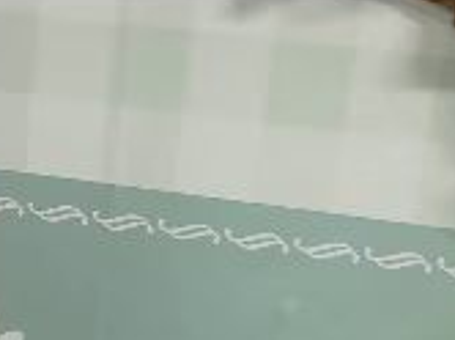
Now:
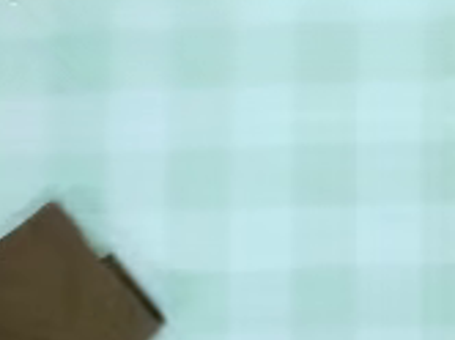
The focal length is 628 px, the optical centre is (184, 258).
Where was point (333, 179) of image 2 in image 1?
out of view
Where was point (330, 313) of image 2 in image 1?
out of view
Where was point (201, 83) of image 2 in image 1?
out of view
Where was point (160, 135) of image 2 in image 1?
out of view
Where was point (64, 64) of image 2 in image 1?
out of view
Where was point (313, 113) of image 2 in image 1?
out of view
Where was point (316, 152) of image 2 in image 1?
out of view
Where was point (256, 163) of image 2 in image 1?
out of view
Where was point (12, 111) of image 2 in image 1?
out of view
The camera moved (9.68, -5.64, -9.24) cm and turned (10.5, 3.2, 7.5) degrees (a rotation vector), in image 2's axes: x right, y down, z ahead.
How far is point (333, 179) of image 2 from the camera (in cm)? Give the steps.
Match in image 1: out of view, so can't triangulate
Depth by eye ≈ 41.0 cm
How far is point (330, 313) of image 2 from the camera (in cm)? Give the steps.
Match in image 1: out of view, so can't triangulate
Depth by eye ≈ 41.0 cm
